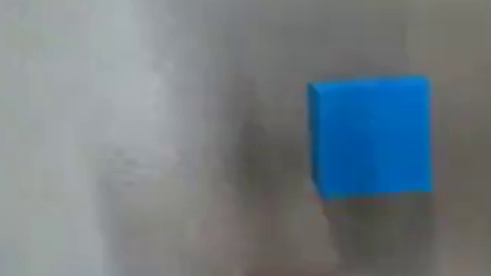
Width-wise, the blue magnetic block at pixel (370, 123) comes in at 4 cm.
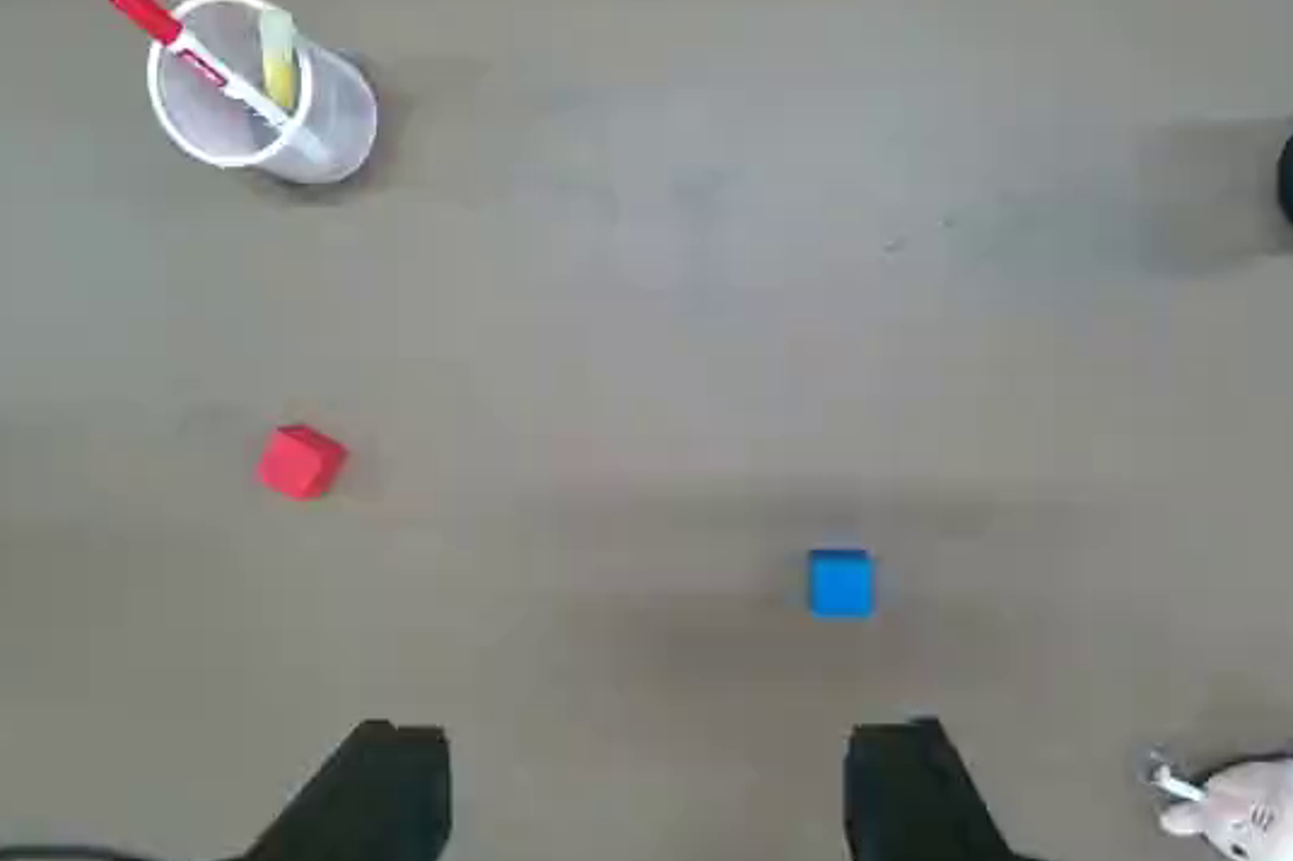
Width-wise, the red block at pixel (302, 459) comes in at 4 cm.
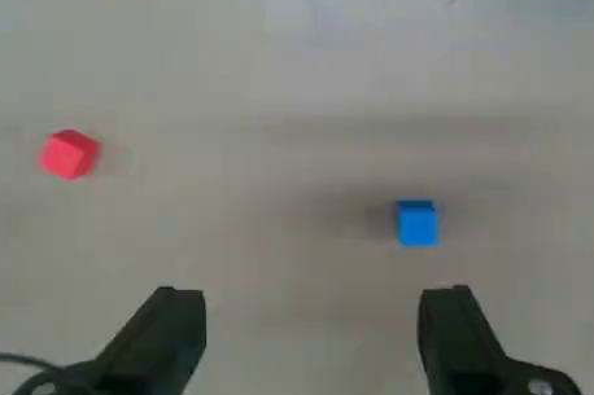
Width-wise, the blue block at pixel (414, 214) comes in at 4 cm.
